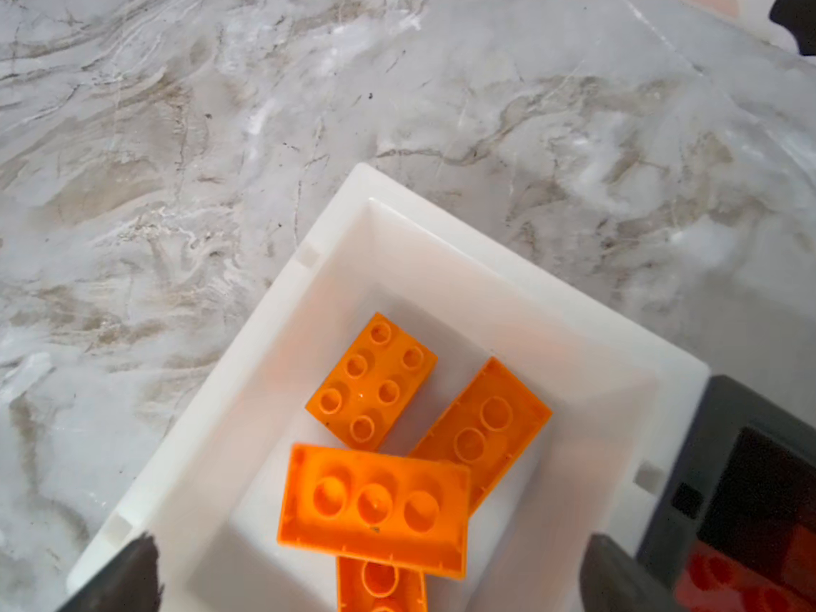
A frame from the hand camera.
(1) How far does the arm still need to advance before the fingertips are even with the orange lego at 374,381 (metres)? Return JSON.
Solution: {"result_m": 0.097}
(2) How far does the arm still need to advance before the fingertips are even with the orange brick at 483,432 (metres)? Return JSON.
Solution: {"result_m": 0.089}
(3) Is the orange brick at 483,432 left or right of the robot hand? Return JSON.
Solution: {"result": "right"}
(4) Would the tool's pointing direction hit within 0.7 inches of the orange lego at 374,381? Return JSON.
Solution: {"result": false}
